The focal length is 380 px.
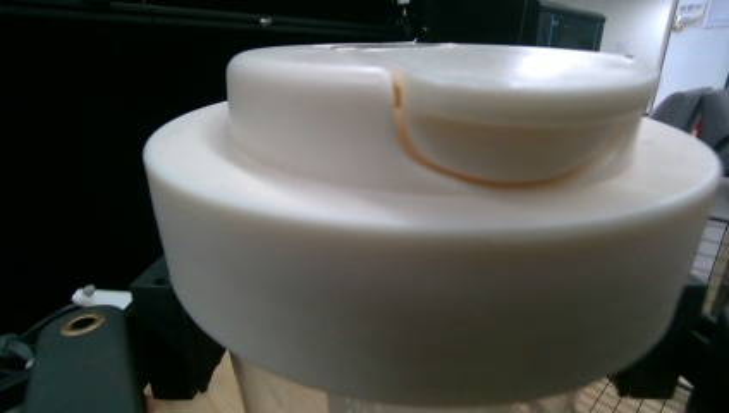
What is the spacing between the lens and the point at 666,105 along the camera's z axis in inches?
113.03

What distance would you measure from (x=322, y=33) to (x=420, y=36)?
428 mm

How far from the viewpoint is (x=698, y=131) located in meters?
2.944

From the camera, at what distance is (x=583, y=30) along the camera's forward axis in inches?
58.69

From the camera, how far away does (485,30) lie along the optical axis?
1277mm

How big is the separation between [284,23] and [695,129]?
3472mm

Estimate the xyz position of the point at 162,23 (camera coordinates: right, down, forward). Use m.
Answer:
(-0.430, -0.391, 0.793)

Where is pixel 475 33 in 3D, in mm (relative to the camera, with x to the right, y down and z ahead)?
(387, -599, 1291)

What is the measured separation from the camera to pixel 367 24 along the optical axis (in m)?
1.160

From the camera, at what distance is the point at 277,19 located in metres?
0.952

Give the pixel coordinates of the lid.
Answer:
[430,226]

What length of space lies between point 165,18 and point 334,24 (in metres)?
0.455

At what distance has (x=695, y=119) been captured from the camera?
2912 millimetres

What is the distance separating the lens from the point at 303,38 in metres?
1.008
